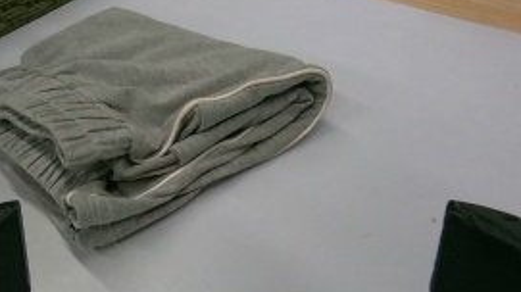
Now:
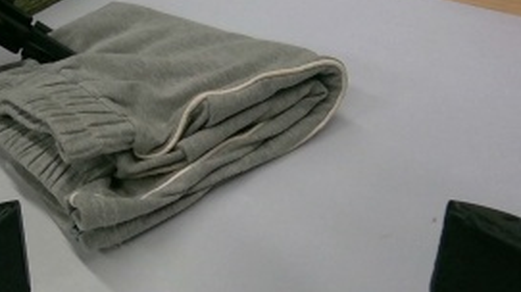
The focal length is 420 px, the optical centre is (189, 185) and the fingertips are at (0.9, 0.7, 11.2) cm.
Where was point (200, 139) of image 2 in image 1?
[192, 143]
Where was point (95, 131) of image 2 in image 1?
[94, 137]
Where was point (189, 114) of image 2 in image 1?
[181, 120]
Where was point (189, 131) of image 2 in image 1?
[181, 136]
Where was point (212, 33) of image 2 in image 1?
[204, 41]
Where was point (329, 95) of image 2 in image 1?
[315, 101]
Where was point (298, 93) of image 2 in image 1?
[285, 99]
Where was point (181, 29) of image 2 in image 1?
[174, 37]
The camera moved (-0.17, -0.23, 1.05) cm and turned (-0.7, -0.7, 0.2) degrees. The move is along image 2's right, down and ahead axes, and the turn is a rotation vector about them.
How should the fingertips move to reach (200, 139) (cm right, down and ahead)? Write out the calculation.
Same point in image 1: (192, 143)
Lens distortion: small
Without the rotation = (192, 143) rotated by (0.7, 0.7, -0.2) degrees = (197, 138)
Shift in x = 197 - 200 = -3 px, too small to triangulate
Depth by eye ≈ 23.1 cm
Right of the camera = (x - centre x) · depth / focal length = (200 - 189) · 23.1 / 420 = 0.6 cm
Down from the camera = (y - centre y) · depth / focal length = (139 - 185) · 23.1 / 420 = -2.5 cm
Offset = (right, down, depth) - fingertips = (0.6, -2.5, 23.1) - (0.9, 0.7, 11.2) = (-0.3, -3.2, 11.9) cm
Would the fingertips close on that exact spot? no
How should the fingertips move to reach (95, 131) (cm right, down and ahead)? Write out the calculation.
Same point in image 1: (94, 137)
Lens distortion: small
Without the rotation = (94, 137) rotated by (0.7, 0.7, -0.2) degrees = (99, 132)
Shift in x = 99 - 95 = 4 px, too small to triangulate
Depth by eye ≈ 22.1 cm
Right of the camera = (x - centre x) · depth / focal length = (95 - 189) · 22.1 / 420 = -4.9 cm
Down from the camera = (y - centre y) · depth / focal length = (131 - 185) · 22.1 / 420 = -2.8 cm
Offset = (right, down, depth) - fingertips = (-4.9, -2.8, 22.1) - (0.9, 0.7, 11.2) = (-5.8, -3.5, 10.9) cm
Would the fingertips close on that exact spot? no
